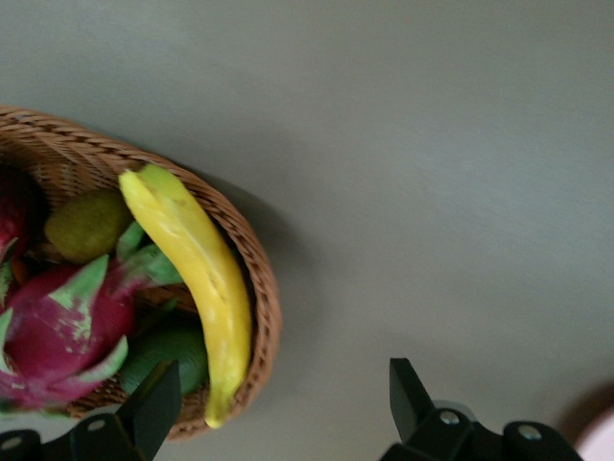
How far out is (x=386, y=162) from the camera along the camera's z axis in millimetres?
316

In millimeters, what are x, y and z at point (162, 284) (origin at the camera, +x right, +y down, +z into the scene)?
(-124, 45, 313)

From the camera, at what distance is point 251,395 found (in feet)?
0.967

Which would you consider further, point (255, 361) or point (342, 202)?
point (342, 202)

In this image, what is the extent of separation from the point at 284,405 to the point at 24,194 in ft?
1.011

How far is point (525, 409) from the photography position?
0.345 metres

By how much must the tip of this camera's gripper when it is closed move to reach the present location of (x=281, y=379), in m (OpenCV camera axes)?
(-0.017, 0.086, 0.202)

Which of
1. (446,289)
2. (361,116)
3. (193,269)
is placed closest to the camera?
(193,269)

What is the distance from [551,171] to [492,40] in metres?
0.116

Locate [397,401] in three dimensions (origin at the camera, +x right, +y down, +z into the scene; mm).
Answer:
(32, 62, 136)

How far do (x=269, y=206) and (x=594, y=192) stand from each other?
10.76 inches

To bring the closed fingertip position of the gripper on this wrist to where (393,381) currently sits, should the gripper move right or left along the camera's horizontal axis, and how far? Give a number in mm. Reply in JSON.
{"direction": "right", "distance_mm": 43}

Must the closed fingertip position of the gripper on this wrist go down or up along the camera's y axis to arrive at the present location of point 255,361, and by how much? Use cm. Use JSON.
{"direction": "down", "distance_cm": 4.1}

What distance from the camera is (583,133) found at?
0.296m

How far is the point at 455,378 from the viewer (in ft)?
1.138

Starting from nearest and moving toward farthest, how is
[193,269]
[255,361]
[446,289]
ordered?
[193,269]
[255,361]
[446,289]

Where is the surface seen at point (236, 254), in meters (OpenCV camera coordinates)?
(-0.056, 0.018, 0.287)

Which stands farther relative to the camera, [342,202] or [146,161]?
[342,202]

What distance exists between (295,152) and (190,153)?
0.094 m

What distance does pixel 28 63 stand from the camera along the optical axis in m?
0.331

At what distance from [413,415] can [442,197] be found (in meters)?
0.234

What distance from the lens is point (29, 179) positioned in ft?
1.106

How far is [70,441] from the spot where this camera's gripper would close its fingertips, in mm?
84

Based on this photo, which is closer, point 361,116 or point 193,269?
point 193,269

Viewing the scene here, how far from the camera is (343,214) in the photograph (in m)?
0.328

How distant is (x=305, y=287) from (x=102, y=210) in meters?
0.184

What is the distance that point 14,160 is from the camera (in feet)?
1.069
